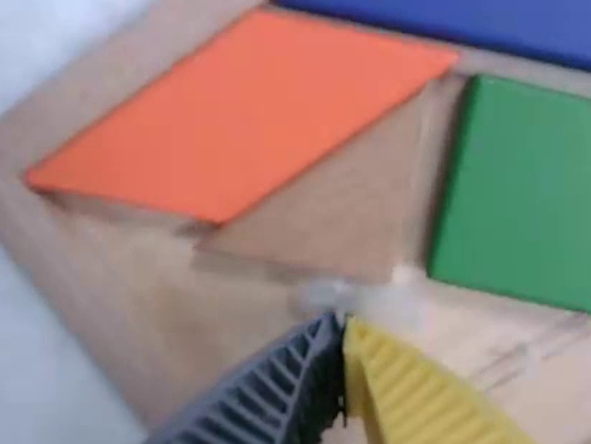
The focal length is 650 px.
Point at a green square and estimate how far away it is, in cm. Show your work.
Location: (557, 173)
Endpoints: (530, 298), (575, 97)
Apparent size = √((575 - 530)² + (298 - 97)²) = 206 px
True size ≈ 3.4 cm
Distance = focal length × true size / apparent size = 650 × 3.4 / 206 = 10.7 cm
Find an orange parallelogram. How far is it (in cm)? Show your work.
Location: (281, 87)
Endpoints: (197, 52), (285, 181)
Apparent size = √((285 - 197)² + (181 - 52)²) = 156 px
True size ≈ 2.5 cm
Distance = focal length × true size / apparent size = 650 × 2.5 / 156 = 10.4 cm
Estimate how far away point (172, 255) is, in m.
0.118
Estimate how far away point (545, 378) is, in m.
0.123
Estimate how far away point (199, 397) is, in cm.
9.8
